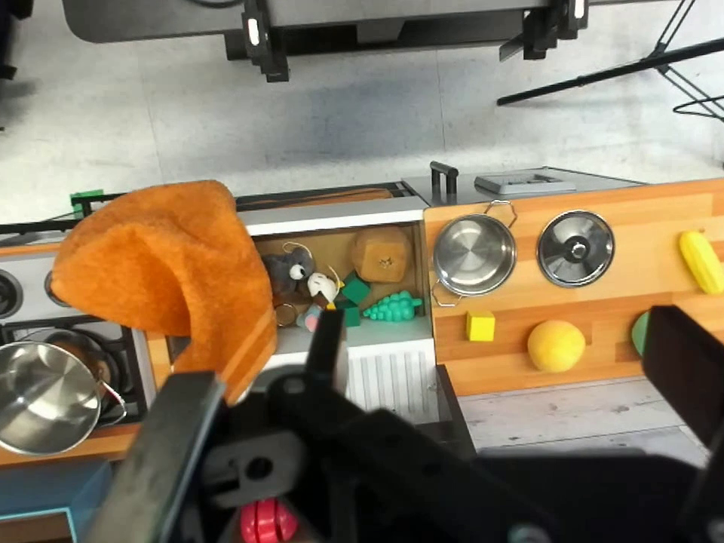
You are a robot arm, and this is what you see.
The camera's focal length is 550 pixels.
Q: How far away does the point at (87, 389) sit from the point where this was shot?
A: 0.680m
Q: For this image, determine the depth of the point at (538, 114).
A: 1.189m
Q: Who's closer to the camera, the point at (43, 144) or the point at (277, 349)?
A: The point at (277, 349)
